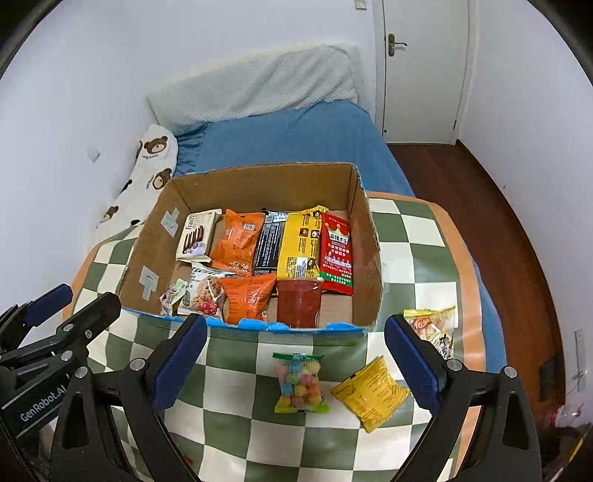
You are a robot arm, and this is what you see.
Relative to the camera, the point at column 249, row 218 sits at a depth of 15.5 in.
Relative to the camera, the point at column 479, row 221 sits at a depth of 48.3 in.
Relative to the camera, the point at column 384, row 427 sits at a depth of 9.2 in.
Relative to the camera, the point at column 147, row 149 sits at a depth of 45.6 in.
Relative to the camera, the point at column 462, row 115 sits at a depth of 55.6 in.
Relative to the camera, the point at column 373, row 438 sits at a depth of 9.0 in.
